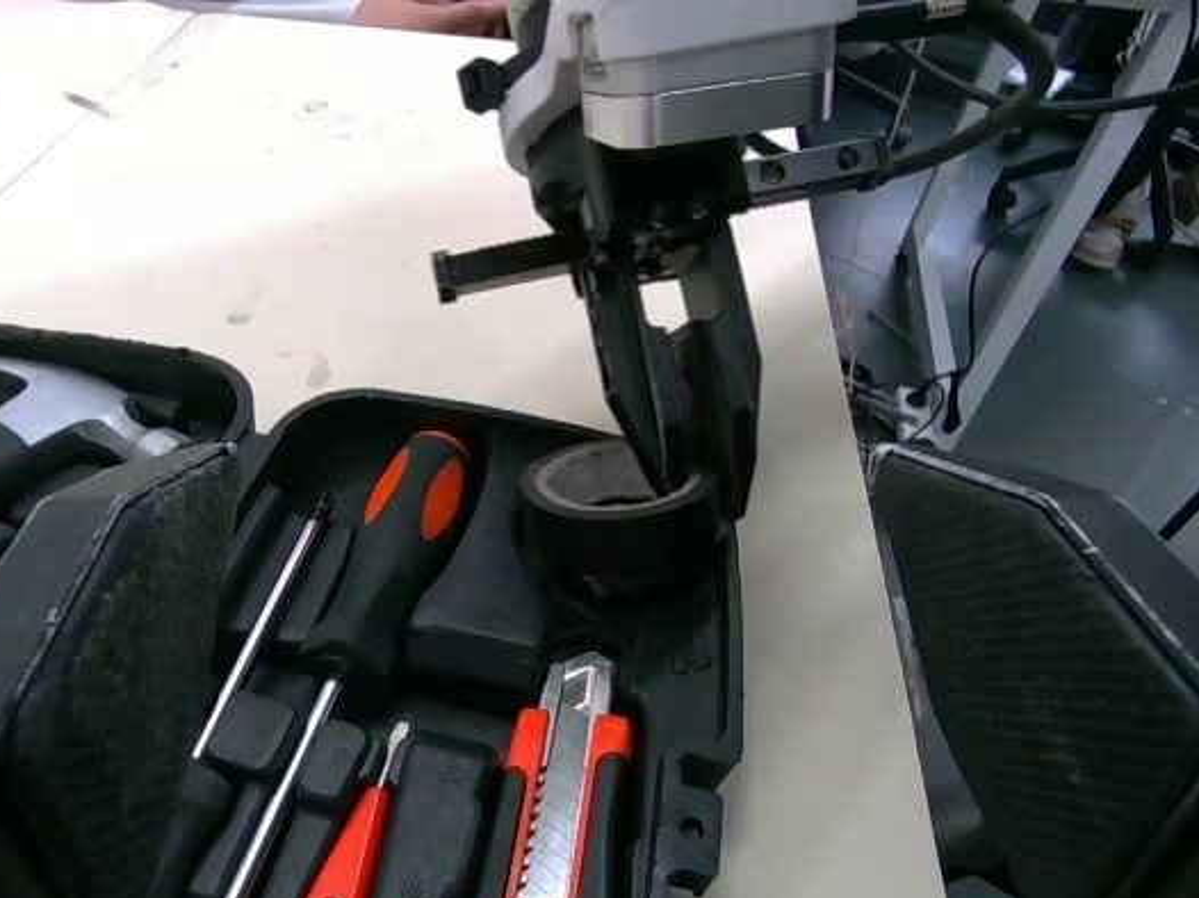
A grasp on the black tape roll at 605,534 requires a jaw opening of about five centimetres.
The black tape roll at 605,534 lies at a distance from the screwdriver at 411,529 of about five centimetres.
